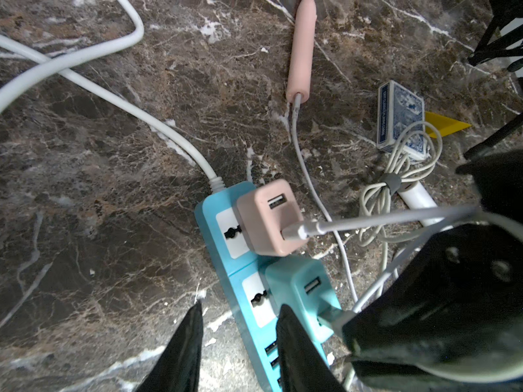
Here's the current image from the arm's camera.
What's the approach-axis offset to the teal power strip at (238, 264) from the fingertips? About 59 mm along the axis.
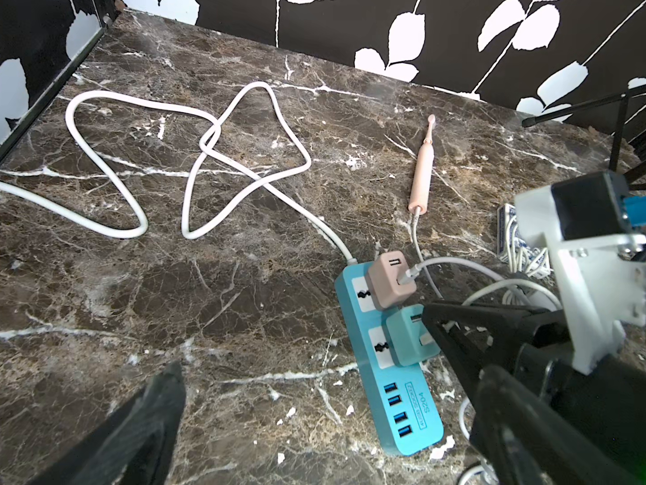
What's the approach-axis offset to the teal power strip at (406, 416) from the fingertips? About 94 mm along the axis.
